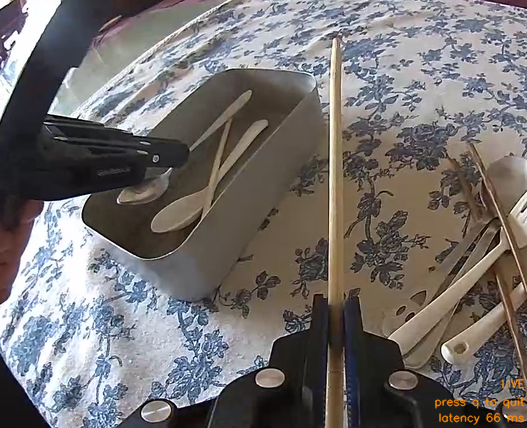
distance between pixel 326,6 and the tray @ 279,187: 46.7 cm.
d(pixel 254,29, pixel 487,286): 54.7 cm.
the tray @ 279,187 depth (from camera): 28.0 cm.
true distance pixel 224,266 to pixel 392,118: 20.4 cm.
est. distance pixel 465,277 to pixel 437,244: 3.6 cm.
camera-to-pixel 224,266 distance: 24.8 cm.
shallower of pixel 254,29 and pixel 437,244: Pixel 437,244.
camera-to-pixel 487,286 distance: 19.1 cm.
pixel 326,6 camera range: 57.2 cm.
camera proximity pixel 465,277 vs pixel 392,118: Pixel 465,277.
